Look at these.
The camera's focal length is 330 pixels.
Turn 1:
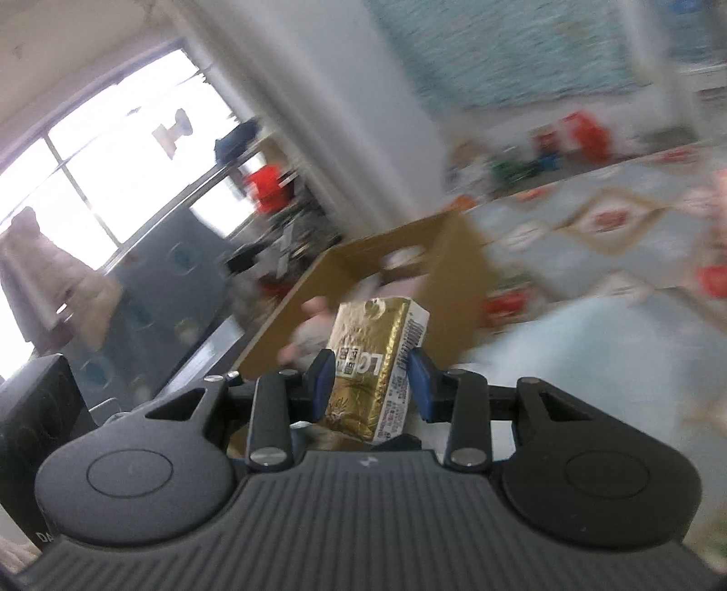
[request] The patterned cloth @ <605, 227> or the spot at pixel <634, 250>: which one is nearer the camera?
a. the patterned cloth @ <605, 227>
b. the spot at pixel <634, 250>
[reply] b
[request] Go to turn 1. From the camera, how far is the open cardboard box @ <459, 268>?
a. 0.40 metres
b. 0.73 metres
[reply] a
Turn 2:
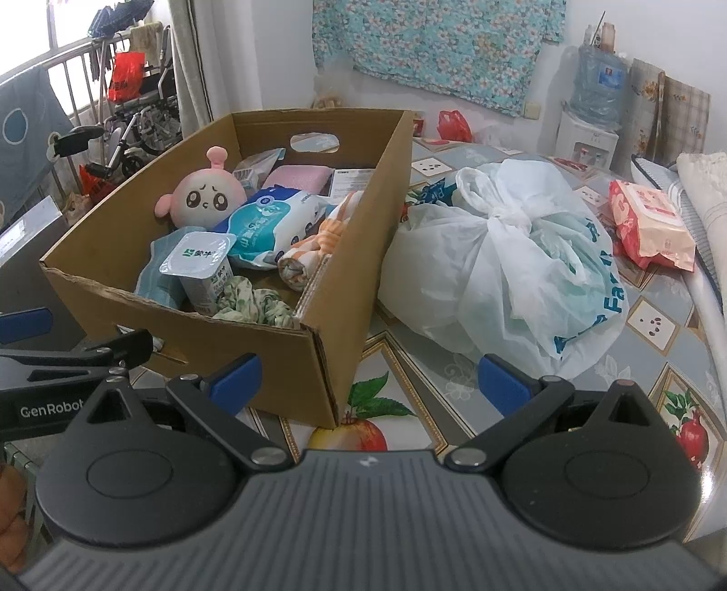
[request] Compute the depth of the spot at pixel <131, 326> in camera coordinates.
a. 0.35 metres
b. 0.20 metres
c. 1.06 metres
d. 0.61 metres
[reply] b
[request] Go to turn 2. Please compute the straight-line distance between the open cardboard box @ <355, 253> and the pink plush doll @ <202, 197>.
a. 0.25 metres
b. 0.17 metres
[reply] a
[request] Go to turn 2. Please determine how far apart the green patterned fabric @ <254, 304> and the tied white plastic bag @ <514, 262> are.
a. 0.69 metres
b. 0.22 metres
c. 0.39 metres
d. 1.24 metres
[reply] b
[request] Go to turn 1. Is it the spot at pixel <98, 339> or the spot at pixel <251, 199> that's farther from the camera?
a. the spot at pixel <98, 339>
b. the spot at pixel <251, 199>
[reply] b
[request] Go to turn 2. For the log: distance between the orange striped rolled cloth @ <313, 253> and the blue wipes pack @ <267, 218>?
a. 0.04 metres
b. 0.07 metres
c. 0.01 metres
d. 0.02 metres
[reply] b
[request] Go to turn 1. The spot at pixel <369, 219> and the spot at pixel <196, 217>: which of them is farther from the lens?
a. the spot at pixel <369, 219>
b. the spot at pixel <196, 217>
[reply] b
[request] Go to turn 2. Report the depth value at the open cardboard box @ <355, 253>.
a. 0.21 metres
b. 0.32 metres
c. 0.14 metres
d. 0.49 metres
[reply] a
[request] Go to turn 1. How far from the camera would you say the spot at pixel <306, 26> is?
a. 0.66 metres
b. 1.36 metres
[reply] b
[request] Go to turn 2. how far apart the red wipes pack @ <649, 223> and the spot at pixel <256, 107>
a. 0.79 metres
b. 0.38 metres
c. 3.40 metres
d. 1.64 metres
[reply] d
